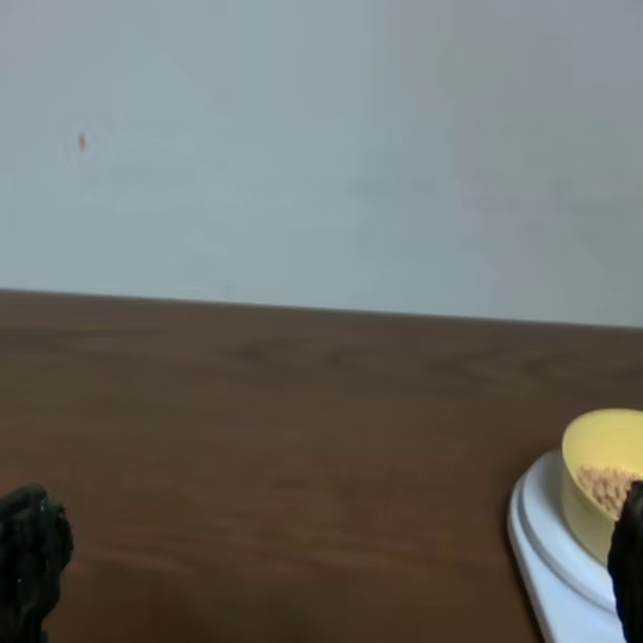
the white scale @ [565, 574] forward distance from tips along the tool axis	16.2 centimeters
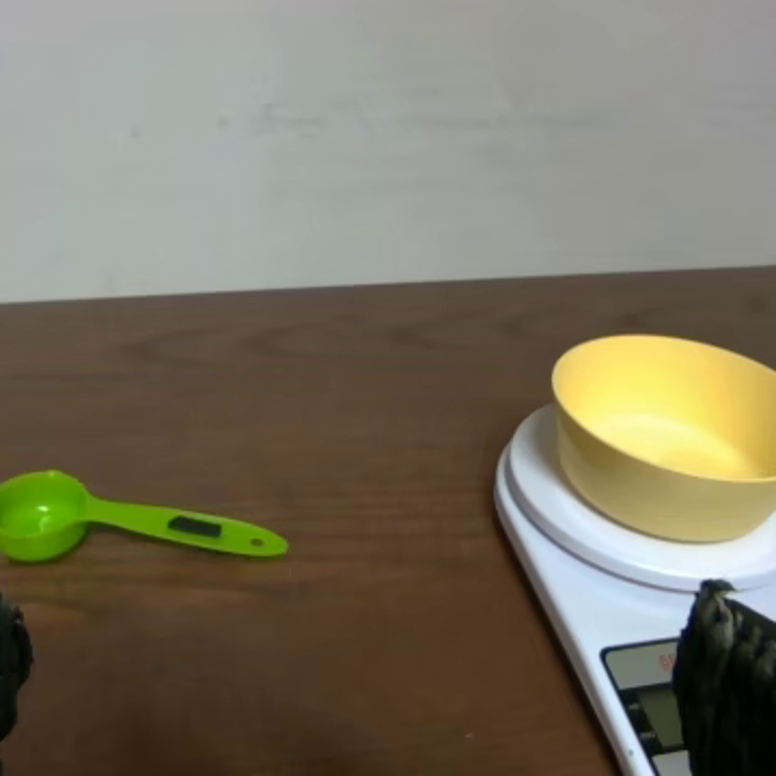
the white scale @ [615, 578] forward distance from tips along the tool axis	16.1 centimeters
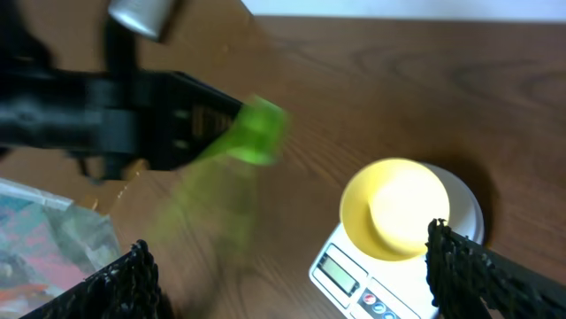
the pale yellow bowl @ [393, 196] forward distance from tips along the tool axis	23.9 centimeters
